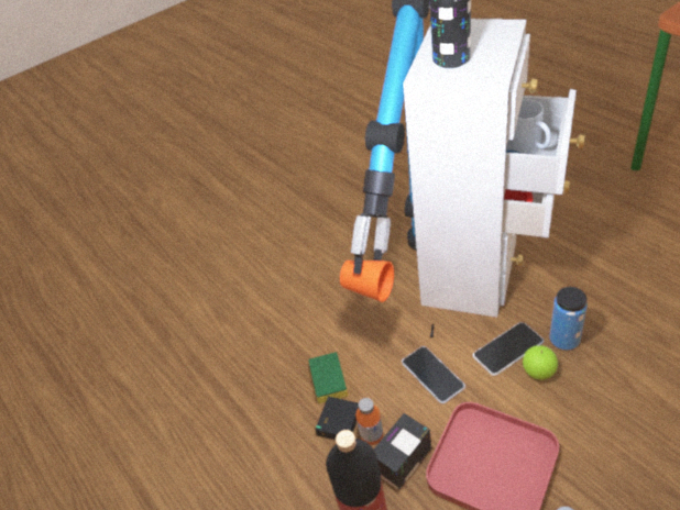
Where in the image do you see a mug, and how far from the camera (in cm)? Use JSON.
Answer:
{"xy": [529, 129], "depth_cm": 134.3}

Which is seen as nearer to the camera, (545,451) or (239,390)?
(545,451)

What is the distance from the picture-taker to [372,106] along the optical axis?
2303mm

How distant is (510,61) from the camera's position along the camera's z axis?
3.962 feet

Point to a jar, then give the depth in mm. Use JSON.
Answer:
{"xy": [568, 318], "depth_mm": 1403}

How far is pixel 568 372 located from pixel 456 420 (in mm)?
278

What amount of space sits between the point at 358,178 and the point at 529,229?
2.472 ft

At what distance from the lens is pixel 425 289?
1590 millimetres

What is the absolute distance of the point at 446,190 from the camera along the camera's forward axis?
134.6cm

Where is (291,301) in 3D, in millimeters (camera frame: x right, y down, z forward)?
(-127, 121, 1705)

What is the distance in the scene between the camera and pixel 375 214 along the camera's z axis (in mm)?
1319

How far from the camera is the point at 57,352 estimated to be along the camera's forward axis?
1.694 meters

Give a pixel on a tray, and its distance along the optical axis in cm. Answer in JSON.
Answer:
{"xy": [493, 465], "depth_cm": 131.8}

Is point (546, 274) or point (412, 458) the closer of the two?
point (412, 458)

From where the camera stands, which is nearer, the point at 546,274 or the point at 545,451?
the point at 545,451

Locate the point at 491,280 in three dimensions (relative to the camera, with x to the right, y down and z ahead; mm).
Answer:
(346, 59, 1495)

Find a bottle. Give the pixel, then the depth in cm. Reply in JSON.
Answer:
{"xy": [369, 422], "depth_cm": 132.9}

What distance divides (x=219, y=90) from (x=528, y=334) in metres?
1.581

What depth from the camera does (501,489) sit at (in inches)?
50.45

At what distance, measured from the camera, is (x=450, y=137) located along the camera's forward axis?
4.095ft

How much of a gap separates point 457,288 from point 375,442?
41.0 cm
